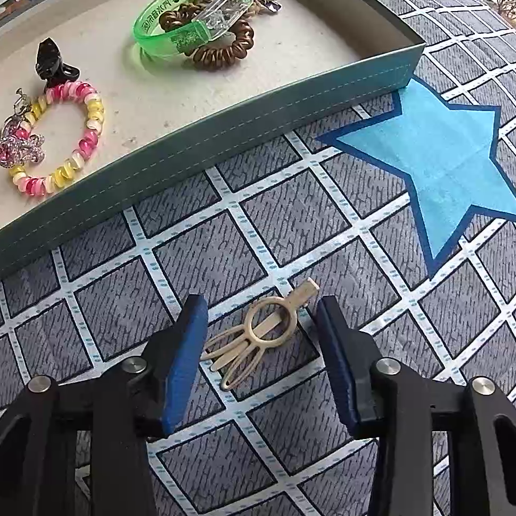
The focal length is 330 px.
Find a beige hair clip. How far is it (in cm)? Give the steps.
Position in the image: (259, 335)
Edge pixels: (247, 311), (278, 346)
Span in pixels = √((278 - 247)² + (346 - 311)²) = 47 px
Physical span ≈ 1.8 cm
Distance = focal length × physical span / span in pixels = 330 × 1.8 / 47 = 12.6 cm
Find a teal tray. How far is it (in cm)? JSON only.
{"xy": [153, 172], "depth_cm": 12.9}
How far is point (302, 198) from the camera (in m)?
0.146
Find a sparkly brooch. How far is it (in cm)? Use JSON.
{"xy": [16, 148], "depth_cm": 13.5}
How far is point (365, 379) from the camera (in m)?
0.073
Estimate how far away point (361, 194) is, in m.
0.147
